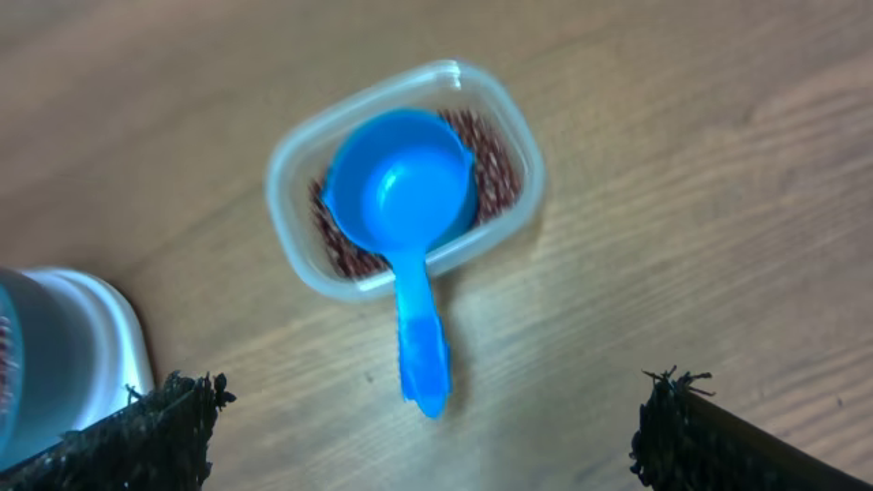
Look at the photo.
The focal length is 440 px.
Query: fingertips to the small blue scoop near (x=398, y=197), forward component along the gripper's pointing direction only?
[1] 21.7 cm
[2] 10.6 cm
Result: 1
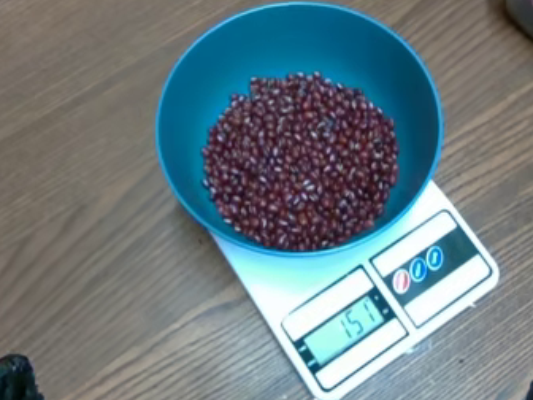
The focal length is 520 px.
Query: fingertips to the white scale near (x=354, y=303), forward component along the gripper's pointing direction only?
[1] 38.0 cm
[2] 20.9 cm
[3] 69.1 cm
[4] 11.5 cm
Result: 2
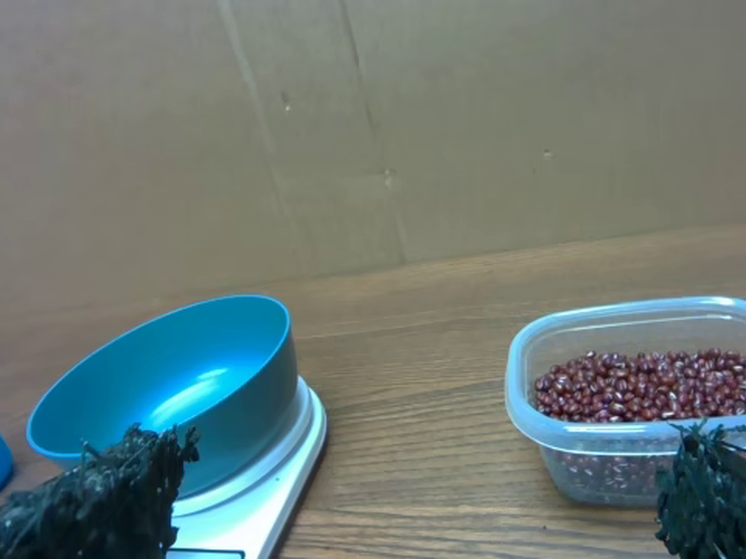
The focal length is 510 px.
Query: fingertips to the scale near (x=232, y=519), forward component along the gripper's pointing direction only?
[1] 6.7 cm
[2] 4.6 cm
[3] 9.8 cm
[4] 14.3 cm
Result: 4
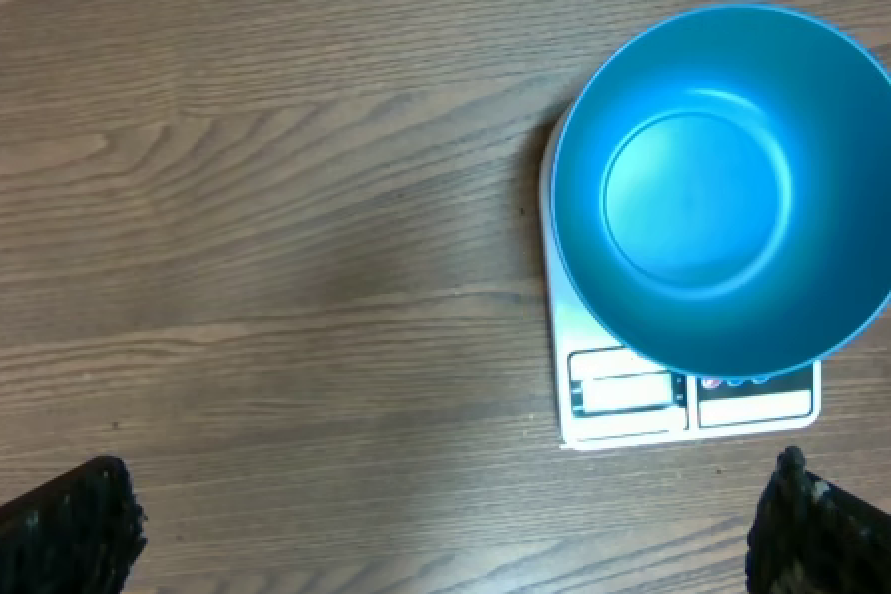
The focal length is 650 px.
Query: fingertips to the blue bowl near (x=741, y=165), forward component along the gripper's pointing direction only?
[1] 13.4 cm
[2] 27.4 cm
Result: 2
